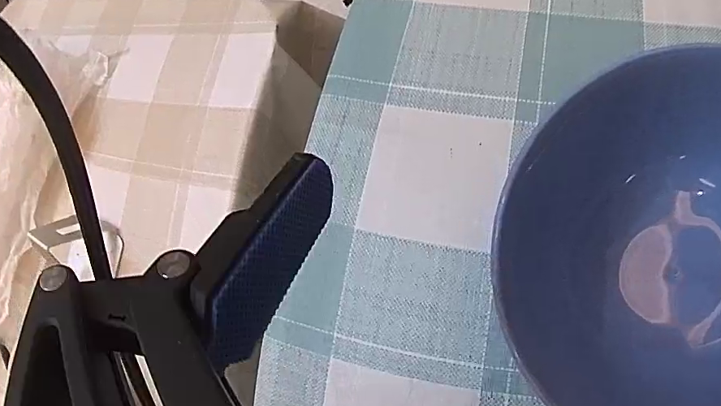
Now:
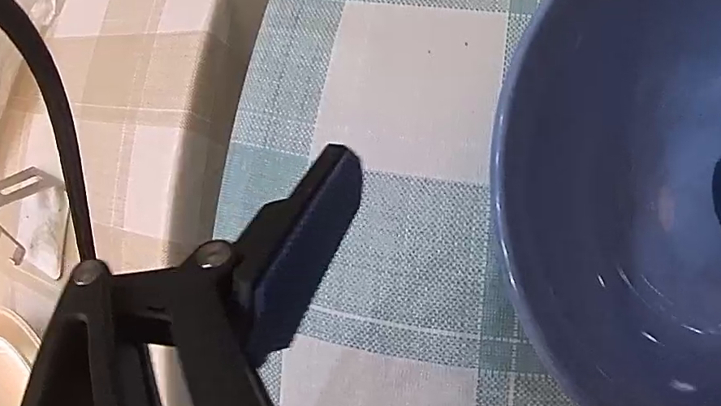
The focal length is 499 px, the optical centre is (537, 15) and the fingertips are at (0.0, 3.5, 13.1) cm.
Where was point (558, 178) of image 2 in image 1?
[540, 253]
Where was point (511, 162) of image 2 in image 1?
[505, 237]
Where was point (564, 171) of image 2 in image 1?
[545, 249]
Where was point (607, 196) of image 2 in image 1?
[581, 266]
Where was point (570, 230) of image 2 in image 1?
[549, 289]
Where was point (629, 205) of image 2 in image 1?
[599, 272]
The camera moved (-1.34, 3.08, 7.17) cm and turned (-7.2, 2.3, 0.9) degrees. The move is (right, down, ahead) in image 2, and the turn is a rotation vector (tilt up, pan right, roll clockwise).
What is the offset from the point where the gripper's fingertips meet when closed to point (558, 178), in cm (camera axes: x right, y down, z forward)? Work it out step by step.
In image 1: (540, 253)
Lens distortion: noticeable, but triangulation still works here
With the camera's turn undone = (540, 253) rotated by (7.2, -2.3, -0.9) degrees = (523, 180)
Parallax in x = 523 - 558 = -35 px
Pixels from centre = 523 - 537 = -14 px
Depth = (focal length * move right - pixels from centre * move ahead) / parallax = (499 * (-1.34) - (-14) * 7.17) / (-35) = (-668.66 - (-100.38)) / (-35) = -568.28 / (-35) = 16.2 cm
Right of the camera ≈ 0.7 cm
Down from the camera ≈ 5.6 cm
From the fingertips = (right, down, depth) - fingertips = (0.7, 5.6, 16.2) - (0.0, 3.5, 13.1) = (0.7, 2.1, 3.1) cm
Between the fingers? no
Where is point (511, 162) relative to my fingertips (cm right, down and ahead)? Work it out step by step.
In image 1: (505, 237)
Lens distortion: too large to triangulate
Estimated depth ≈ 13.2 cm
Right of the camera = (x - centre x) * depth / focal length = (511 - 537) * 13.2 / 499 = -0.7 cm
Down from the camera = (y - centre y) * depth / focal length = (162 - 15) * 13.2 / 499 = 3.9 cm
From the fingertips = (right, down, depth) - fingertips = (-0.7, 3.9, 13.2) - (0.0, 3.5, 13.1) = (-0.7, 0.4, 0.1) cm
Between the fingers? yes
